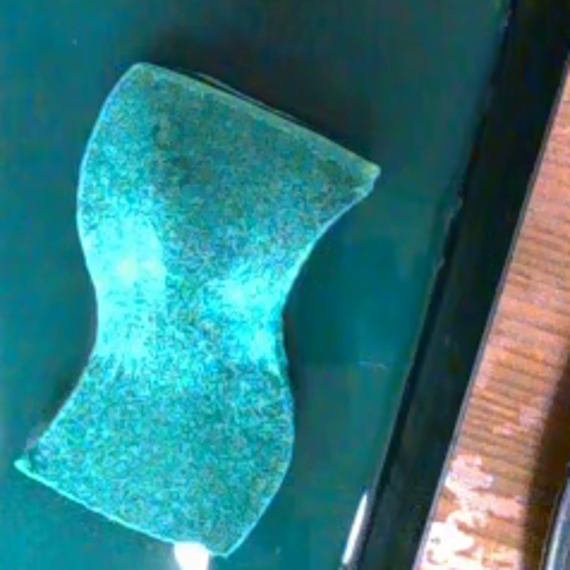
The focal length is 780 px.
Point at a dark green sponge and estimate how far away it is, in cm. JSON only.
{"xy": [216, 188], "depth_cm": 20.1}
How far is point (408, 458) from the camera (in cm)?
22.0
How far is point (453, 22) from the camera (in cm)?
20.6
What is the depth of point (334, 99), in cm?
21.2
